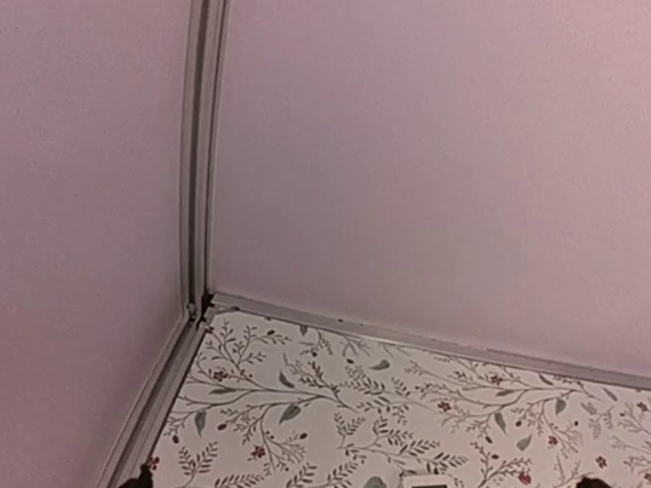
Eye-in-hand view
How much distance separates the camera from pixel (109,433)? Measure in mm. 431 millimeters
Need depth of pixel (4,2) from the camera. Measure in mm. 193 millimeters
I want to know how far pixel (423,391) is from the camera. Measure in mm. 548 millimeters
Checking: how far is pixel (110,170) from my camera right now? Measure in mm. 367 millimeters
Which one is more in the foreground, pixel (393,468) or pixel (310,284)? pixel (393,468)
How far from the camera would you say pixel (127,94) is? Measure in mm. 364 millimeters
